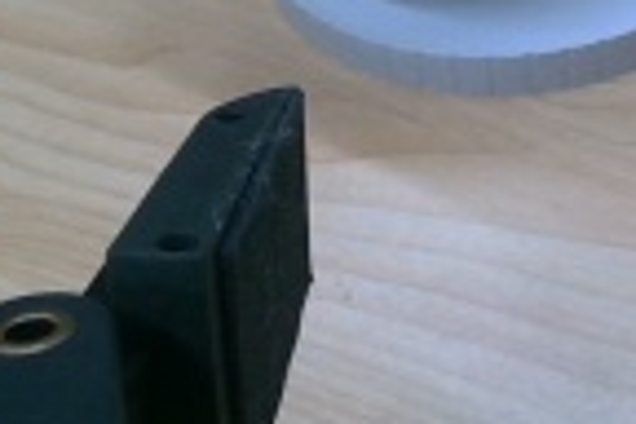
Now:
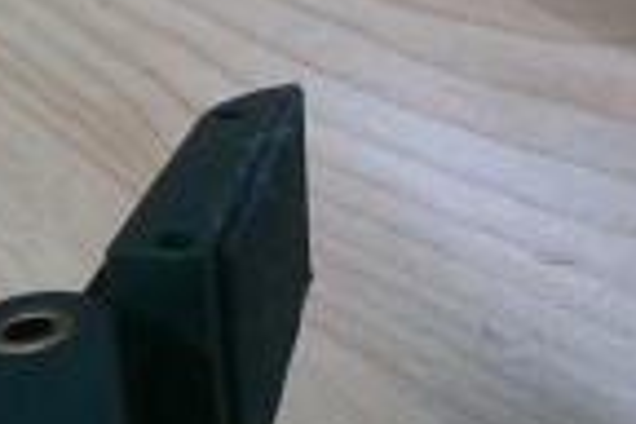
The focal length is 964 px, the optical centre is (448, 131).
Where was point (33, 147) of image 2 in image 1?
out of view
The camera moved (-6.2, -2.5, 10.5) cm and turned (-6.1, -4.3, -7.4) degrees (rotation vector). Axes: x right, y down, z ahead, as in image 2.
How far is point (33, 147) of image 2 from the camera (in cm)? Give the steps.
In image 1: out of view, so can't triangulate
Depth: about 17.0 cm
